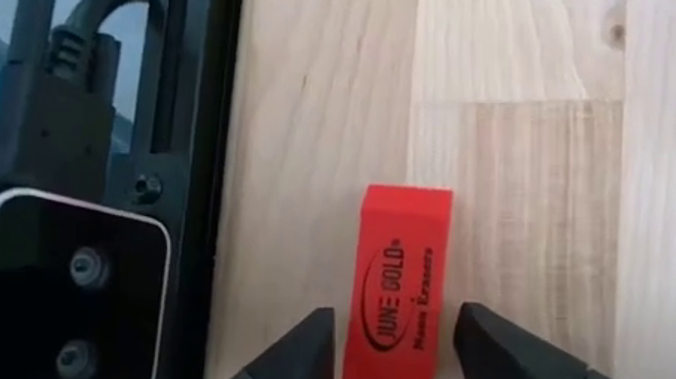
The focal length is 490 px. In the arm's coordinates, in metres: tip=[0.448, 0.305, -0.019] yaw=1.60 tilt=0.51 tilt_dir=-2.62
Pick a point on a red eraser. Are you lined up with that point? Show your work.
Red eraser: pixel (399, 299)
Going straight down, the gripper lands at: (405, 337)
Gap right in the image ≈ 0.001 m
Gap up in the image ≈ 0.009 m
Image right, in the arm's axes = (cos(yaw), sin(yaw)) = (cos(1.60), sin(1.60)) = (-0.029, 1.000)
Image up, in the arm's axes = (-sin(yaw), cos(yaw)) = (-1.000, -0.029)
Move = gap right * image right + gap up * image up = 0.001 * (-0.029, 1.000) + 0.009 * (-1.000, -0.029) = (-0.009, 0.001) m
New position = tip + move = (0.448, 0.305) + (-0.009, 0.001) = (0.439, 0.306) m
Length of the move = sqrt((-0.009)^2 + 0.001^2) = 0.009 m
Lined up (within 0.02 m)? 0.009 < 0.02, so yes
